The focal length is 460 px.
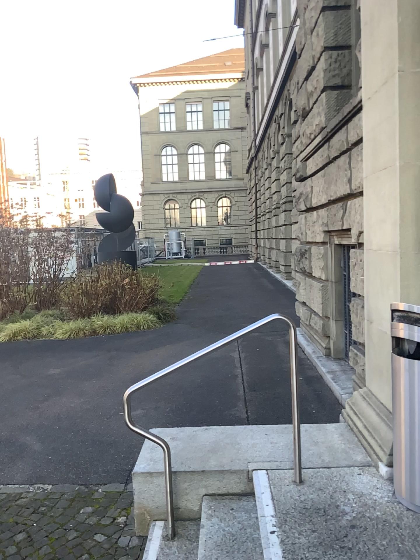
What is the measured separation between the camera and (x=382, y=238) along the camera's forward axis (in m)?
2.90

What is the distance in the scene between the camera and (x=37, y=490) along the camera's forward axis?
11.2 ft

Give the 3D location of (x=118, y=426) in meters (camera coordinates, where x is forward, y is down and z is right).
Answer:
(4.50, 1.48, -0.88)

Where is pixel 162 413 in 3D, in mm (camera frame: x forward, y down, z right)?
(4898, 1474, -498)

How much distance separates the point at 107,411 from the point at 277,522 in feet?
9.71

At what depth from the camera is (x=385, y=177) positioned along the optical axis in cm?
282

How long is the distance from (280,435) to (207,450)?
0.52 m

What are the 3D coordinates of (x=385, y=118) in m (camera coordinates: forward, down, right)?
(2.75, -0.92, 1.04)

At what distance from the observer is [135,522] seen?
2938 millimetres

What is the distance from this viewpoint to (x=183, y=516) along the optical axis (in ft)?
9.09

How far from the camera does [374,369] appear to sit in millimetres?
3035

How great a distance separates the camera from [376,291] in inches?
118

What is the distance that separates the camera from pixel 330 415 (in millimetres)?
4531

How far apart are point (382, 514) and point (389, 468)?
17.0 inches

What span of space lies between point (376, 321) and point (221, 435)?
1.30 m

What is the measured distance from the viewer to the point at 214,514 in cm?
259

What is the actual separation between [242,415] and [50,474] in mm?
1876
